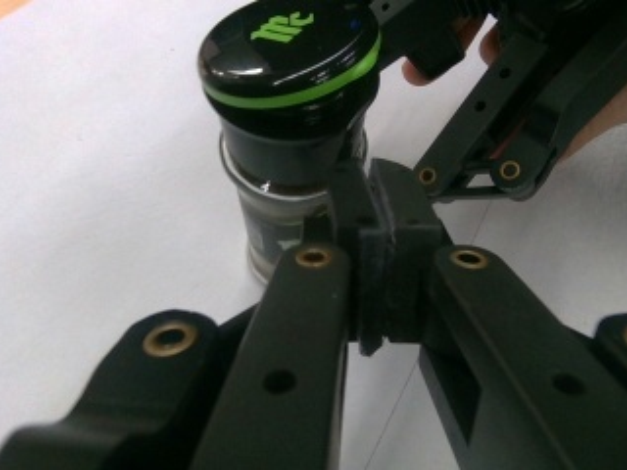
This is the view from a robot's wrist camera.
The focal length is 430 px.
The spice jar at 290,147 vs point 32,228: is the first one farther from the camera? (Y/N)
N
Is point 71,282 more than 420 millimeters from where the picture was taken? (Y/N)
N
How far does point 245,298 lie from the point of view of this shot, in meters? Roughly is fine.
around 0.18 meters
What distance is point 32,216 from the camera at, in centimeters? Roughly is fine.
around 20 centimeters
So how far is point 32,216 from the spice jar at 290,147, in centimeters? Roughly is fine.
around 16 centimeters
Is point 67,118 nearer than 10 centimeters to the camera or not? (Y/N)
N
